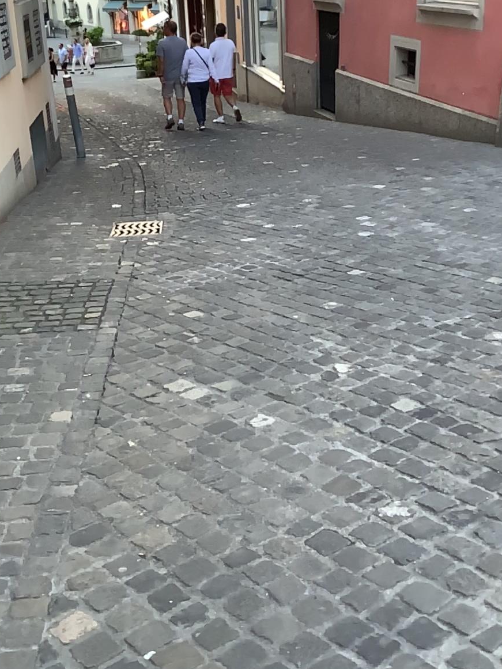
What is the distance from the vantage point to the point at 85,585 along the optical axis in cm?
238

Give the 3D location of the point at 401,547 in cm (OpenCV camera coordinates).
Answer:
(39, 55, 245)

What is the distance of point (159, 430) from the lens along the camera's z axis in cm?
327

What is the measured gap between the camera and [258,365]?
3812 millimetres

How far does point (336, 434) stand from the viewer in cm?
314

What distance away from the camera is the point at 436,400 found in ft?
11.0

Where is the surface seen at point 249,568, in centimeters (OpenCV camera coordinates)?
(0, 60, 241)

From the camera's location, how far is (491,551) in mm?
2405

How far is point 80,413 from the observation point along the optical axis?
136 inches

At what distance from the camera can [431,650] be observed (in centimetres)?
205

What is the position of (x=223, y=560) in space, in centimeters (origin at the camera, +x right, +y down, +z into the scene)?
(-7, 59, 245)

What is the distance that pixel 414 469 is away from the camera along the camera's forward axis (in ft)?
9.39
